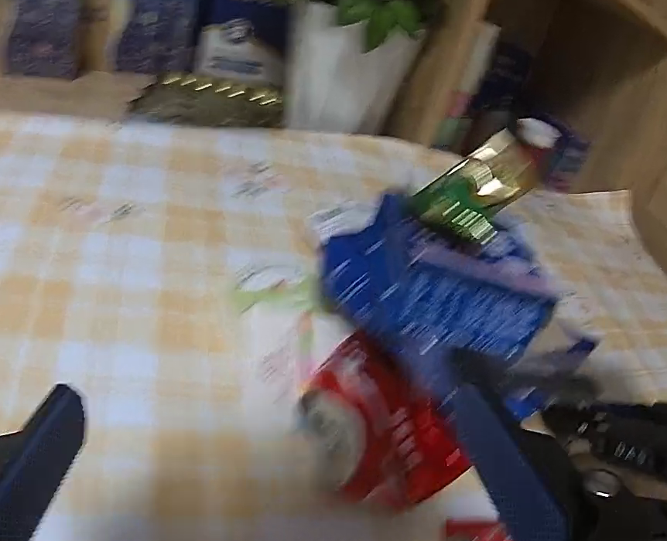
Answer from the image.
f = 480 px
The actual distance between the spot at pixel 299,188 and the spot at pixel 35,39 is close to 460 mm.
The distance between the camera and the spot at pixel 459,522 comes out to 232 mm.
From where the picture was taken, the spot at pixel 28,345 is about 225 mm away.
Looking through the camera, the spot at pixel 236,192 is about 416 mm away.
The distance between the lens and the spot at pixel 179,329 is 277 mm.
